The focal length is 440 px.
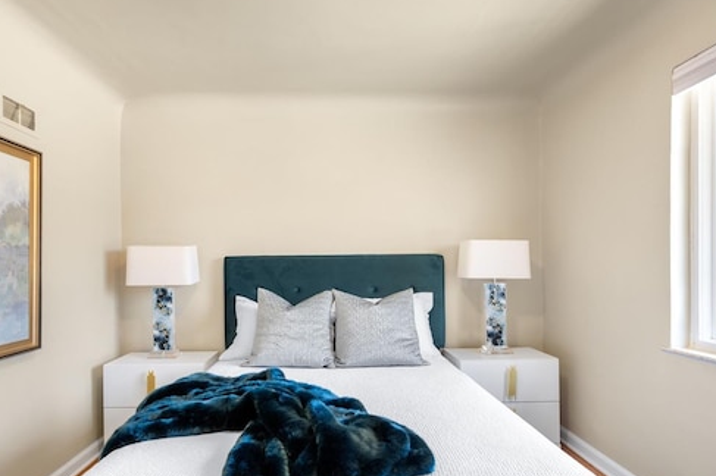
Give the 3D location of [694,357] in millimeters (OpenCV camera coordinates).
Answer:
(1503, 543, 2004)

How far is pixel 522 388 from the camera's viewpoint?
9.26 ft

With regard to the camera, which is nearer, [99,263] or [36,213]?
[36,213]

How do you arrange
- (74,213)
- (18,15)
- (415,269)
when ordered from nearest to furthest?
(18,15), (74,213), (415,269)

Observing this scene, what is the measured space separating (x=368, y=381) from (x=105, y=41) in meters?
2.39

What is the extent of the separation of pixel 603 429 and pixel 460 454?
5.87 feet

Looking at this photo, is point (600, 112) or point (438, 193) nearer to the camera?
point (600, 112)

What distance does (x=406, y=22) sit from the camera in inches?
94.1

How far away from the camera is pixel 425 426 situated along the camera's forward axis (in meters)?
1.58

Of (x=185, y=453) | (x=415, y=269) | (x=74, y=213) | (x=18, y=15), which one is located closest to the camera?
(x=185, y=453)

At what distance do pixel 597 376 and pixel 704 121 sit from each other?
1.51 metres

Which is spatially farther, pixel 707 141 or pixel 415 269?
pixel 415 269

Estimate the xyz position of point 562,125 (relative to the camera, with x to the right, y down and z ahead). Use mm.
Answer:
(1424, -778, 3205)

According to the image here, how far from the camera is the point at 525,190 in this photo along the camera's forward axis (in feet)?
11.4

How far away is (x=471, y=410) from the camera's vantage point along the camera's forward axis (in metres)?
1.77

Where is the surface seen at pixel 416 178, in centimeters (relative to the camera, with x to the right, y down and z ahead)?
(44, -45, 341)

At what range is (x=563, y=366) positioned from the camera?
309cm

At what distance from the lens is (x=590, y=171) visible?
2.86 meters

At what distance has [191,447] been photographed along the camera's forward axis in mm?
1389

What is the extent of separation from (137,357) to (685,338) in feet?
10.6

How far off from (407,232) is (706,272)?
178 centimetres

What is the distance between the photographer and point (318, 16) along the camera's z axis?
230 centimetres

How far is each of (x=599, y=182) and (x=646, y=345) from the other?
100cm
